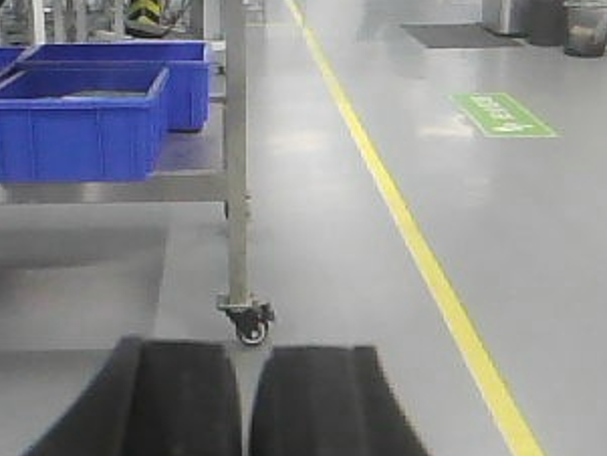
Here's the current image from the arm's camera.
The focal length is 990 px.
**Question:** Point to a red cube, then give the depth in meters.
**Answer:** No red cube in view, so I can't say.

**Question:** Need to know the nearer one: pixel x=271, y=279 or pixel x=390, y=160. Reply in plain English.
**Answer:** For pixel x=271, y=279 versus pixel x=390, y=160, closer to the camera is pixel x=271, y=279.

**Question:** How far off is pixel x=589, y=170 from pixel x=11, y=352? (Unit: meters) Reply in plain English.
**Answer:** The direct distance between pixel x=11, y=352 and pixel x=589, y=170 works out to 2.07 m.

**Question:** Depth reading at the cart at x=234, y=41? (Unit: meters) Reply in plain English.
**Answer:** The image puts the cart at x=234, y=41 at a depth of 1.95 m.

